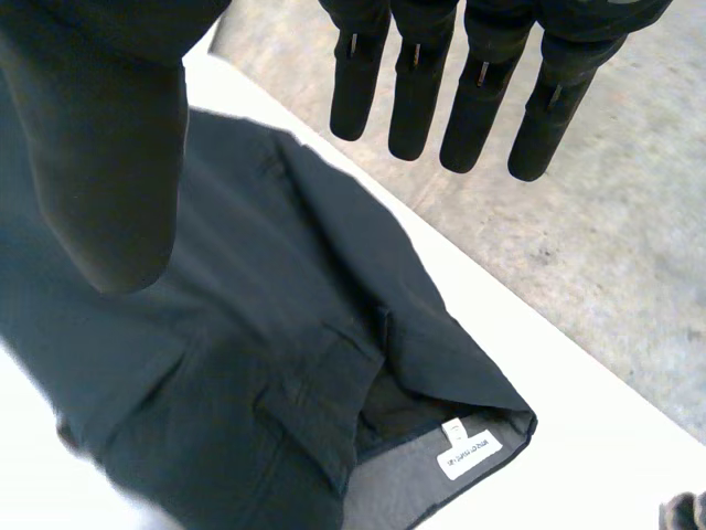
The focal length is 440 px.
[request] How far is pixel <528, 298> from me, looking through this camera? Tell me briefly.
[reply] Around 65.3 cm.
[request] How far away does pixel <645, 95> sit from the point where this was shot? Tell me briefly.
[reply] It's about 53.9 cm away.
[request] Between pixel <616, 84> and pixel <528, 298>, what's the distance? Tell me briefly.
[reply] Approximately 30.9 cm.
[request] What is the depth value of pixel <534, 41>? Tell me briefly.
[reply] The depth is 59.6 cm.
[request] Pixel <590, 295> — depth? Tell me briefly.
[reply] Maybe 60.7 cm.
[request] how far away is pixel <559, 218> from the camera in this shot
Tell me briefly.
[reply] 61.4 cm, roughly.
